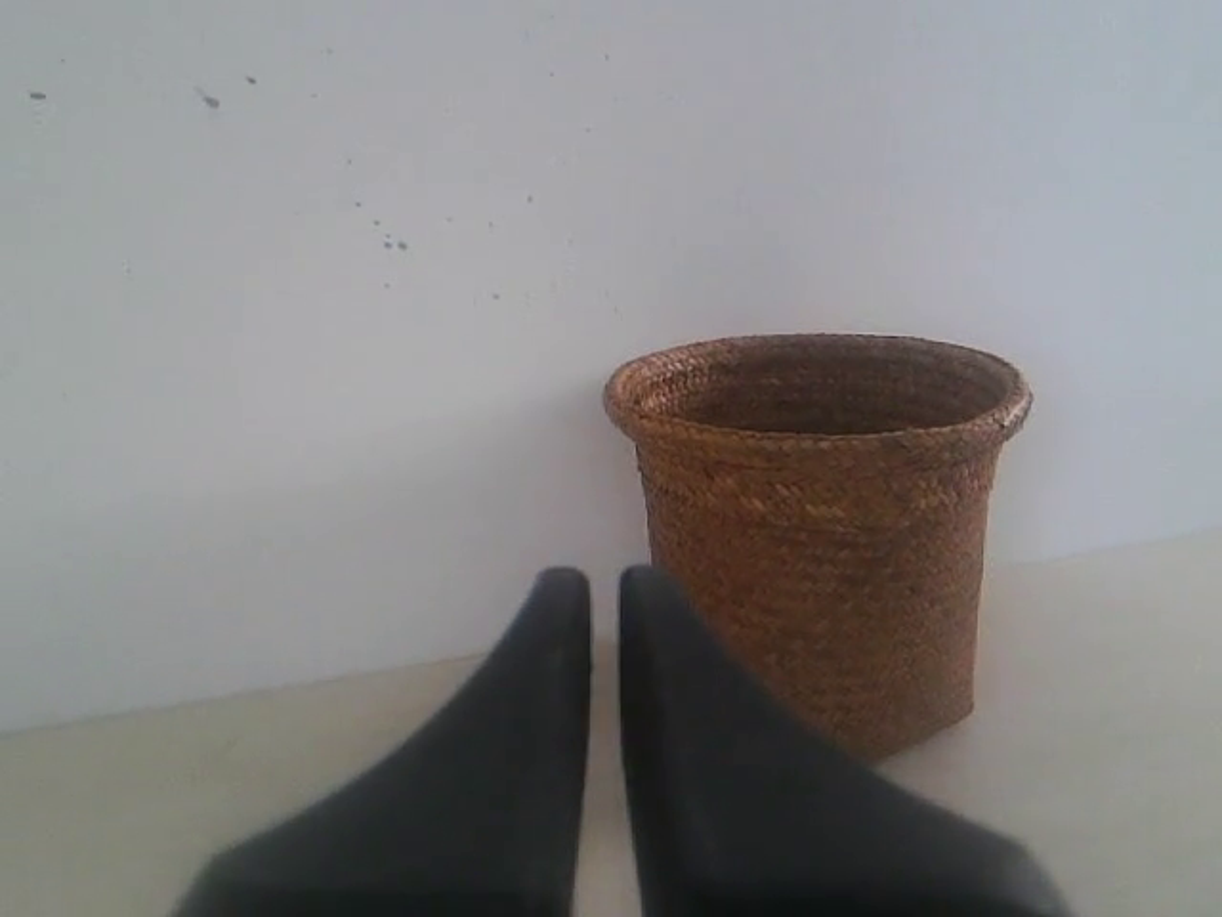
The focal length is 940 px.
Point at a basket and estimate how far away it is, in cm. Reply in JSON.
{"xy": [816, 467], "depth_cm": 48.5}
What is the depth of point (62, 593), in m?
0.645
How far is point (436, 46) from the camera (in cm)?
59.8
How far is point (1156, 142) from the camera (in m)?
0.734
